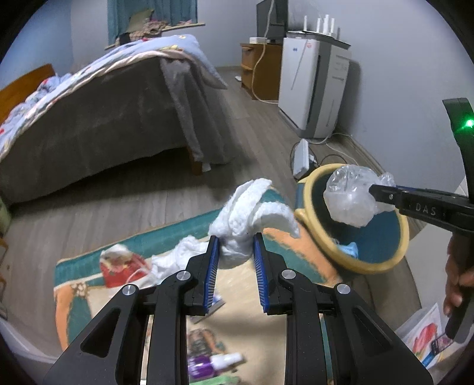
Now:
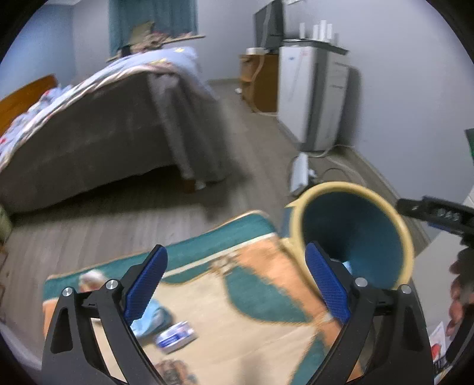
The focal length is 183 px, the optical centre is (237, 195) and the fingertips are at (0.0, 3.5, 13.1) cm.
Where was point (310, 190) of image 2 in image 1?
[317, 169]
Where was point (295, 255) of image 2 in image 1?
[307, 225]
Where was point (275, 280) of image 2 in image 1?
[293, 245]
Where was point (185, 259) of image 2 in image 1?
[200, 233]
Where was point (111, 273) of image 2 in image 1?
[134, 247]
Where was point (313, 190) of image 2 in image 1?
[321, 169]
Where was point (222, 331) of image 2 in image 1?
[247, 295]
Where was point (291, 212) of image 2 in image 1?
[302, 187]
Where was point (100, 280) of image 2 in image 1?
[125, 256]
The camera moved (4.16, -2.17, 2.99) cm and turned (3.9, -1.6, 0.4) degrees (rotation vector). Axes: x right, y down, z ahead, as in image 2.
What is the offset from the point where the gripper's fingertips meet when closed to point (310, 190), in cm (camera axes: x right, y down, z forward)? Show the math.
In image 1: (317, 169)
Lens distortion: too large to triangulate
Estimated depth: about 32.2 cm
Right of the camera: about 13.7 cm
Down from the camera: about -1.0 cm
From the fingertips = (right, down, depth) - fingertips = (13.7, -1.0, 32.2) - (0.0, 3.5, 13.1) = (13.7, -4.5, 19.1) cm
Is that point where the fingertips would close? no
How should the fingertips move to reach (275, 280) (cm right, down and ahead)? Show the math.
In image 1: (293, 245)
Lens distortion: small
With the camera's turn undone = (293, 245) rotated by (-3.9, 1.6, -0.4) degrees = (300, 259)
Shift in x = 300 - 275 = 25 px
Pixels from centre = 300 - 237 = 63 px
Depth = (focal length * move right - pixels from centre * move ahead) / shift = (183 * 4.16 - 63 * 2.99) / 25 = (761.28 - 188.37) / 25 = 572.91 / 25 = 22.9 cm
Right of the camera: about 5.3 cm
Down from the camera: about 11.7 cm
From the fingertips = (right, down, depth) - fingertips = (5.3, 11.7, 22.9) - (0.0, 3.5, 13.1) = (5.3, 8.2, 9.8) cm
Is that point where the fingertips would close? no
